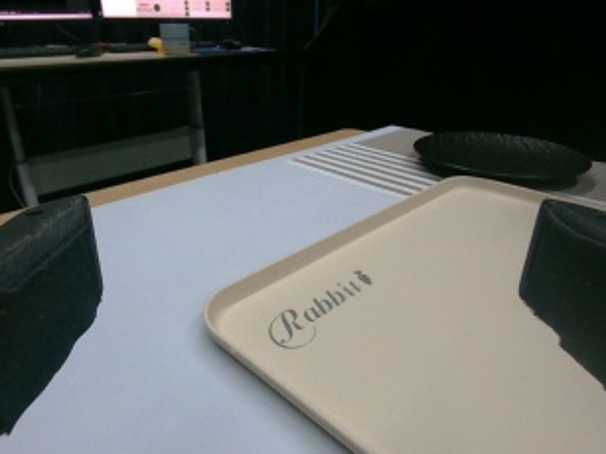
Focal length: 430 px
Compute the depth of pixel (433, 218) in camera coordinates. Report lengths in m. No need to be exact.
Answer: 0.43 m.
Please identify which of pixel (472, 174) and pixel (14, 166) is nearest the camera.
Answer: Pixel (472, 174).
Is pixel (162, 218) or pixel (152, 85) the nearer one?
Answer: Pixel (162, 218).
